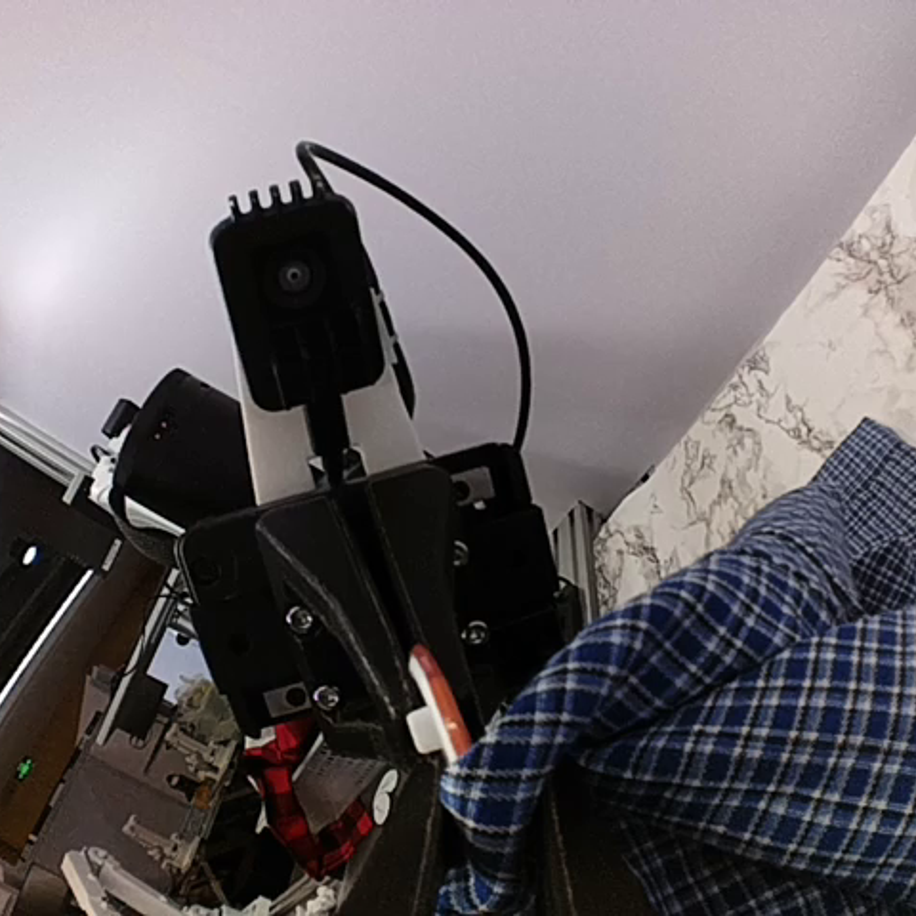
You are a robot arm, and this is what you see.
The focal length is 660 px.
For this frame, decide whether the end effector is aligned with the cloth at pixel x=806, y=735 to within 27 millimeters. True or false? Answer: False.
